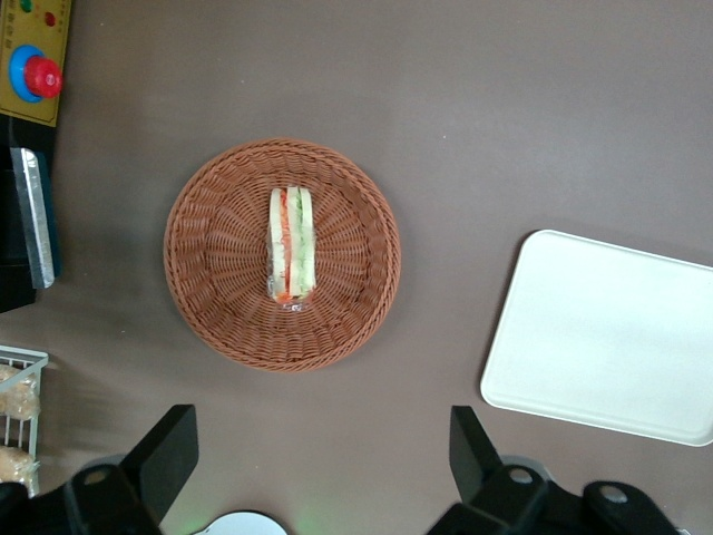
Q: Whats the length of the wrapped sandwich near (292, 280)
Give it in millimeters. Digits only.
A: 168
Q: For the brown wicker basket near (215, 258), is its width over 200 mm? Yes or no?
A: yes
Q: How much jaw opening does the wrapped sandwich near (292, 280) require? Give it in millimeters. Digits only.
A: 56
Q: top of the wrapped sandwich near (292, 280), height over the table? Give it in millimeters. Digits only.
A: 61
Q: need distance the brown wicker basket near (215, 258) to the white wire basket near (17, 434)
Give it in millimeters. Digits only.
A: 404
